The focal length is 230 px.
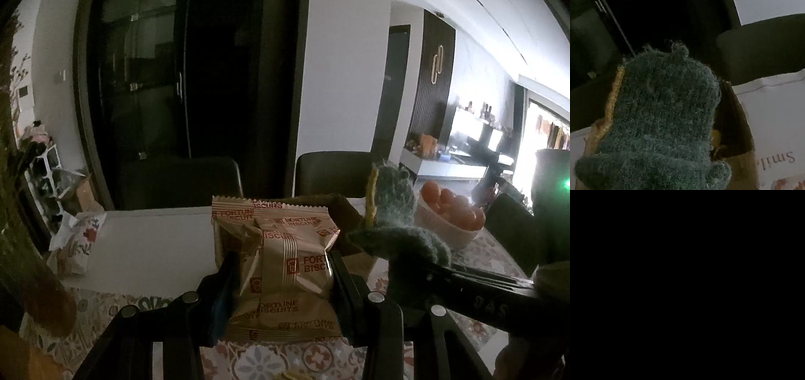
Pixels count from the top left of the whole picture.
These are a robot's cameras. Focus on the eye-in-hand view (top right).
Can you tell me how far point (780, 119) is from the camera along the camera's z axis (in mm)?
445

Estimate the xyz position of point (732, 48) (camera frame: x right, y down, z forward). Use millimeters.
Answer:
(125, -131, 616)

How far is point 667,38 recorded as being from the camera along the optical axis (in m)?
1.521

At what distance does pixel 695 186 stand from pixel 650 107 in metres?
0.058

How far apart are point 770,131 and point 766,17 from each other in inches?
42.33

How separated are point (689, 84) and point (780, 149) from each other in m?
0.321

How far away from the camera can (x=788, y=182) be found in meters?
0.328

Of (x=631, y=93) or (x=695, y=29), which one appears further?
(x=695, y=29)

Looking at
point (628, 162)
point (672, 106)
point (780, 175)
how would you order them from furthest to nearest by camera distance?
point (780, 175) → point (672, 106) → point (628, 162)

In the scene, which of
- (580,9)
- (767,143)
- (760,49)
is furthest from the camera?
(580,9)

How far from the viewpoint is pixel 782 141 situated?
40.0 centimetres

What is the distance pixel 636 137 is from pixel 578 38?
1.584 metres

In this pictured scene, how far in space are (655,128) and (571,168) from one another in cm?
52.6

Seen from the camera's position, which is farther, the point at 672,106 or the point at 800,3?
the point at 800,3

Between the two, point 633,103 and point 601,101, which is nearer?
point 633,103

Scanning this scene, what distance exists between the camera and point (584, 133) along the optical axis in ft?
2.125

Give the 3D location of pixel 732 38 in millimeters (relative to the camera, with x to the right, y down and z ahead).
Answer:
(129, -163, 616)

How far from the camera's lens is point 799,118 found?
0.430m

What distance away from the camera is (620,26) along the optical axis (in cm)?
143.5

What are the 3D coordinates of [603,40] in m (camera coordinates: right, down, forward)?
(-0.566, -0.402, 1.482)

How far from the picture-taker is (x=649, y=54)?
14.4 cm

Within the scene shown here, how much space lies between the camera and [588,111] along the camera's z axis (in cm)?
66.8

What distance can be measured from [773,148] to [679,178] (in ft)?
1.148
